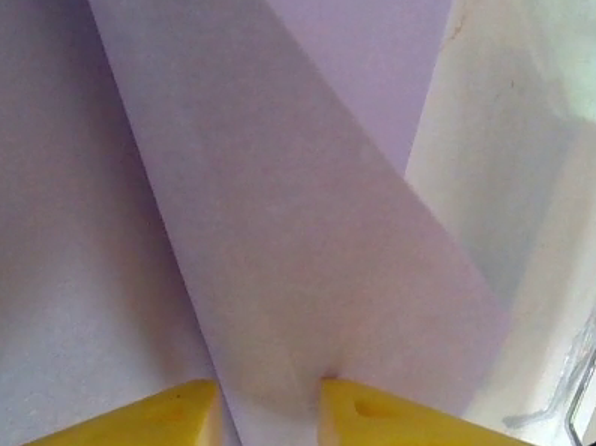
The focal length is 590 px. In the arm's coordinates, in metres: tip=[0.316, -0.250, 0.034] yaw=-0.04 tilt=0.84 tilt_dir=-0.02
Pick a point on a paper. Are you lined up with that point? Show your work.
Paper: pixel (320, 272)
Where the gripper would land, going straight down: (268, 409)
Gap right in the picture ≈ 0.007 m
Gap up in the picture ≈ 0.024 m
Picture right, in the arm's axes = (cos(yaw), sin(yaw)) = (cos(-0.04), sin(-0.04)) = (0.999, -0.040)
Picture up, in the arm's axes = (-sin(yaw), cos(yaw)) = (0.040, 0.999)
Move = gap right · picture right + gap up · picture up = 0.007 · (0.999, -0.040) + 0.024 · (0.040, 0.999) = (0.008, 0.024) m
Target = tip + move = (0.316, -0.250) + (0.008, 0.024) = (0.324, -0.226) m
Length of the move = √(0.008² + 0.024²) = 0.025 m
Lined up (within 0.02 m)? 0.025 ≥ 0.02, so no
